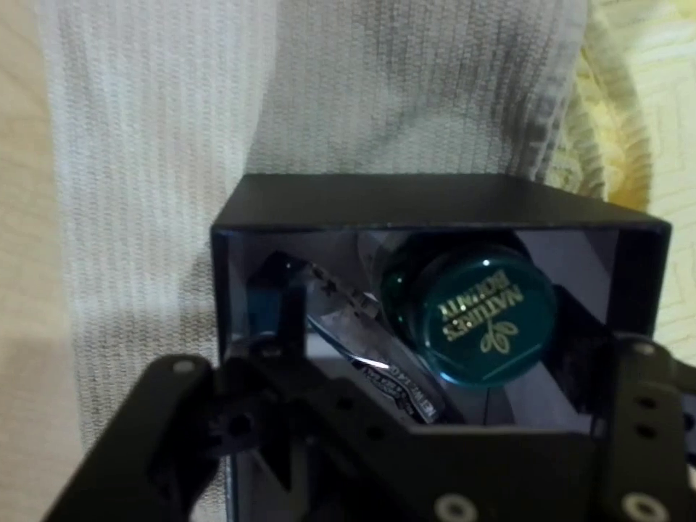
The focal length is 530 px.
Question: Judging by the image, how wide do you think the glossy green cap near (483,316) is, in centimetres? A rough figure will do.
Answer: I'd put it at 4 centimetres.

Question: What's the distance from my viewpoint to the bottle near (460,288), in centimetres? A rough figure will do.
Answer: Around 14 centimetres.

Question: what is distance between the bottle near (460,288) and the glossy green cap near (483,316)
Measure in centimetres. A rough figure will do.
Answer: Approximately 1 centimetre.

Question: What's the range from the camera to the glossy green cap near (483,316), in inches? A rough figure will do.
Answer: Close to 6 inches.

